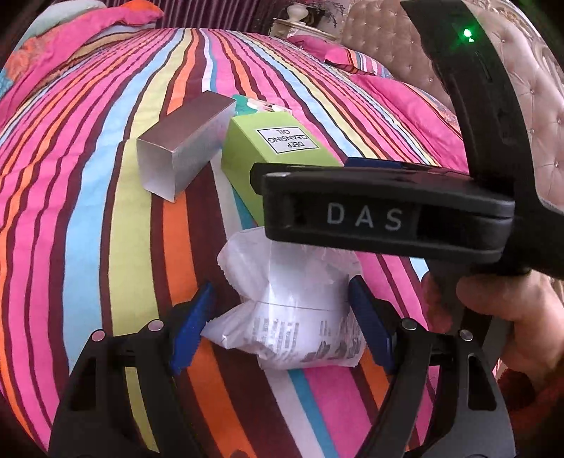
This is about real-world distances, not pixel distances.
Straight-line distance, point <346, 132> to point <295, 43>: 103.7 cm.
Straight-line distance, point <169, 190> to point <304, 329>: 11.4 cm.
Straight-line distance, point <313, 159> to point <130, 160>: 14.4 cm.
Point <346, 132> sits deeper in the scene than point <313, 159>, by 15.4 cm.
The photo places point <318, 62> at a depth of 62.8 cm.
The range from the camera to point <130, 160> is 14.0 cm.
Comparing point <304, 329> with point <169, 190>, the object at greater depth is point <169, 190>.
